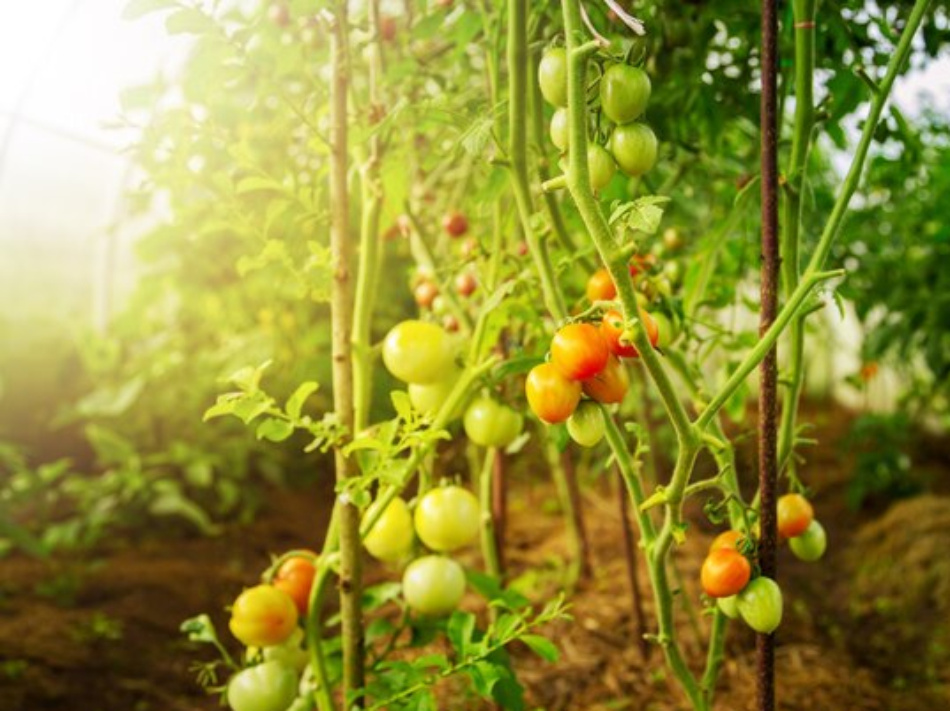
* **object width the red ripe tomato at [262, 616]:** 50 mm
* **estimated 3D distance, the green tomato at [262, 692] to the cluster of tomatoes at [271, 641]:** 47 mm
